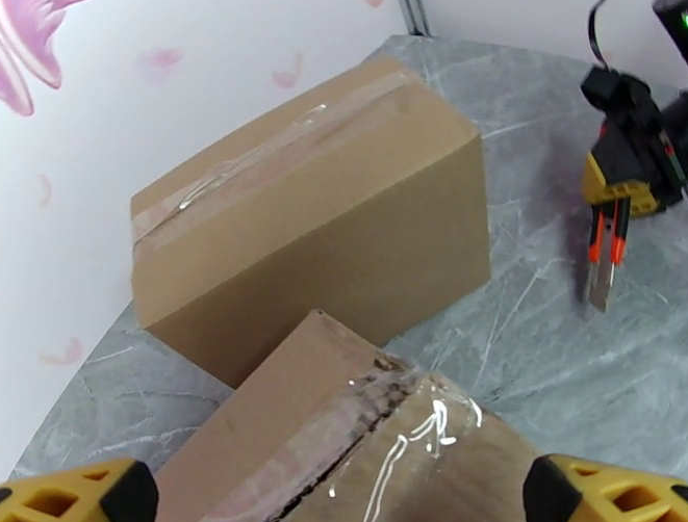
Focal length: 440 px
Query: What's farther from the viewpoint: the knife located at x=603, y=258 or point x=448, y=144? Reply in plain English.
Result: For the knife located at x=603, y=258 versus point x=448, y=144, the deeper object is the knife located at x=603, y=258.
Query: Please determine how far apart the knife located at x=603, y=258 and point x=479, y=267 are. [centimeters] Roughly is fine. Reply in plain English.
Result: Taking depth into account, the knife located at x=603, y=258 and point x=479, y=267 are 11cm apart.
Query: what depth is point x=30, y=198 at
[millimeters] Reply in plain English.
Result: In this image, the depth of point x=30, y=198 is roughly 376mm.
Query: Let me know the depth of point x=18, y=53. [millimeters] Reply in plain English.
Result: In this image, the depth of point x=18, y=53 is roughly 306mm.
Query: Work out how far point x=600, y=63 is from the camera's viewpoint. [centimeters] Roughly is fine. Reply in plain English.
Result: The depth of point x=600, y=63 is 56cm.
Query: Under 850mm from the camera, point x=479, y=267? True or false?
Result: True
